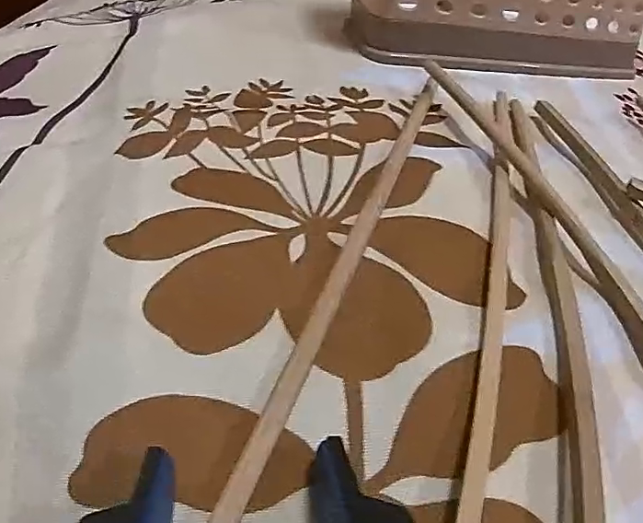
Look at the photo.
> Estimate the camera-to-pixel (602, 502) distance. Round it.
Depth: 12 centimeters.
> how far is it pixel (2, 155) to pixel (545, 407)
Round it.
That's roughly 23 centimeters.
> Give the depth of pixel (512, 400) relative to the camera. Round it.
14 centimeters or so.
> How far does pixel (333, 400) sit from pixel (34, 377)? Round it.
Roughly 8 centimeters.
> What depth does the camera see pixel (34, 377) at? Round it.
It's 14 centimeters away.
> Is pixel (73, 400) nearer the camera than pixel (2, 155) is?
Yes
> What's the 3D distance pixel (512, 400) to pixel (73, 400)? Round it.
They're about 12 centimeters apart.
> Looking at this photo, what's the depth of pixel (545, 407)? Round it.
Depth: 14 centimeters.
